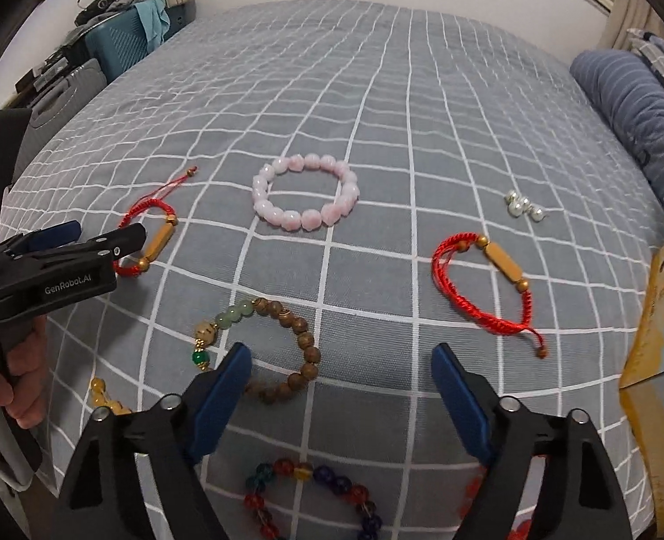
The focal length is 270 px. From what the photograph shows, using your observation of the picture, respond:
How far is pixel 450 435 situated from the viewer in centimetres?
10.5

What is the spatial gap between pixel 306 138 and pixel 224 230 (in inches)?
4.34

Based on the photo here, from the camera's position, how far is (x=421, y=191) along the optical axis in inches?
6.96

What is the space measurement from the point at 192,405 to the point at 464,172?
0.229m

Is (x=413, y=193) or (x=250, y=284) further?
(x=413, y=193)

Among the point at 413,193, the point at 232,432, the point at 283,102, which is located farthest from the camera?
the point at 283,102

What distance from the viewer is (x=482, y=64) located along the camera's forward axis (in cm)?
42.8

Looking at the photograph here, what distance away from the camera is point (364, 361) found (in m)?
0.125

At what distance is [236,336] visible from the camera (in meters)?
0.132

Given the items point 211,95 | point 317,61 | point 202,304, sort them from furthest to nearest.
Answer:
point 317,61 → point 211,95 → point 202,304

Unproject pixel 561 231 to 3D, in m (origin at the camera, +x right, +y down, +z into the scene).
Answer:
(0.188, -0.034, 0.164)

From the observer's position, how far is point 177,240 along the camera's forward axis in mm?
159

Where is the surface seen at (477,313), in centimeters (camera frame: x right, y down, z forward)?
(7.5, 2.2, 12.4)

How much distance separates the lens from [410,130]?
225mm

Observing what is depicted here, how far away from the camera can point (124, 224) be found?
166 millimetres

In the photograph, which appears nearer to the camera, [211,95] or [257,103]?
[257,103]

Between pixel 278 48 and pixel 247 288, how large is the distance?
21.27 inches

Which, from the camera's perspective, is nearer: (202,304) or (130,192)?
(202,304)

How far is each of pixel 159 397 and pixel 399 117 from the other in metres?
0.302

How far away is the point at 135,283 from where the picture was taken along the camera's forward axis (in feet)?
0.473

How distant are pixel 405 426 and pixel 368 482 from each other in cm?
3.3

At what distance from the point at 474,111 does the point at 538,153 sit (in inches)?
3.79

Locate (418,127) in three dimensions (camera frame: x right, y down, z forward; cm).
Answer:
(8.3, -13.9, 22.9)
